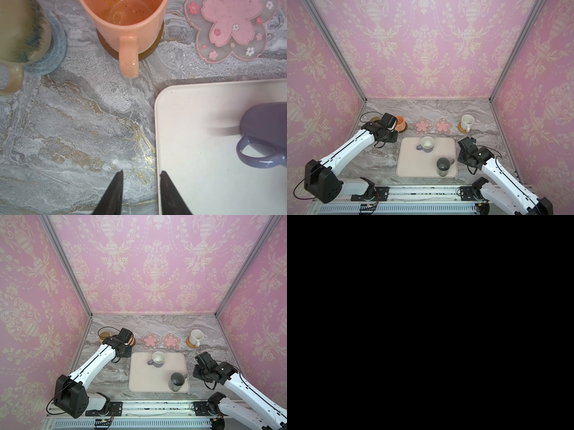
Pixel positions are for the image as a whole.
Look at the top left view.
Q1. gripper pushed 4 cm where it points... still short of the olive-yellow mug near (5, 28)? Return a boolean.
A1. True

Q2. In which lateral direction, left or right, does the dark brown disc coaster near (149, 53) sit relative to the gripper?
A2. Right.

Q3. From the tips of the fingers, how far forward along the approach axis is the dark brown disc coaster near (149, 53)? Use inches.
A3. 6.2 in.

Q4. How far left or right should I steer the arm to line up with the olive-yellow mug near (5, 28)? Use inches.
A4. 5.5 in to the left.

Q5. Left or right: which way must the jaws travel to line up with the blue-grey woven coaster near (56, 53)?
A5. Left.

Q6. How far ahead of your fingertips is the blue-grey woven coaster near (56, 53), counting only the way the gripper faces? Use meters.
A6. 0.162 m.

